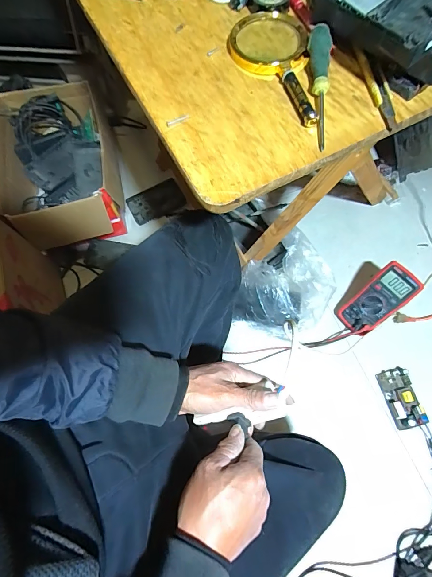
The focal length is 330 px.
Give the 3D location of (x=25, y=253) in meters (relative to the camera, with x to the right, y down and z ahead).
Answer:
(-0.409, -0.076, 0.701)

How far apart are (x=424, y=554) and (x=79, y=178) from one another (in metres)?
1.13

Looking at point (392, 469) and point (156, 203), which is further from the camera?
point (156, 203)

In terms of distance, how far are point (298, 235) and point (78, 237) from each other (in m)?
0.55

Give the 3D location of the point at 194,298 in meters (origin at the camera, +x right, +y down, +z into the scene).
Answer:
(-0.031, 0.014, 0.466)

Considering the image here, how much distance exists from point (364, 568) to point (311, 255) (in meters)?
0.66

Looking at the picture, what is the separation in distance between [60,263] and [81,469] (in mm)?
686

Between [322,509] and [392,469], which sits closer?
[322,509]

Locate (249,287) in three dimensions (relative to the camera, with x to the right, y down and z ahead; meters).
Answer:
(0.077, -0.002, 0.743)

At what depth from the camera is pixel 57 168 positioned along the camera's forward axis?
866 mm

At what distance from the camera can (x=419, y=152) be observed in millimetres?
917

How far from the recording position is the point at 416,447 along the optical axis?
0.72 meters

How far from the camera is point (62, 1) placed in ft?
2.41

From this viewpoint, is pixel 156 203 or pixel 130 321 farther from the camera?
pixel 156 203

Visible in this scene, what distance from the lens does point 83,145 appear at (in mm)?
855

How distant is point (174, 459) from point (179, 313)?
0.18 m

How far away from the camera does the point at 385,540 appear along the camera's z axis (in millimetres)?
662

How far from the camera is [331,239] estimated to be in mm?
911

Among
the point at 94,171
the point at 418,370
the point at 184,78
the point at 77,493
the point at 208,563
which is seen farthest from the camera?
the point at 94,171

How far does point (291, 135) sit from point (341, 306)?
557 millimetres

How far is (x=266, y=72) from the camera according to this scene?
377 mm

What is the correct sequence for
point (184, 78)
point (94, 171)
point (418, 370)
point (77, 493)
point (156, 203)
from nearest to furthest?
point (77, 493) < point (184, 78) < point (418, 370) < point (94, 171) < point (156, 203)

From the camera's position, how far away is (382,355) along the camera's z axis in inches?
31.21
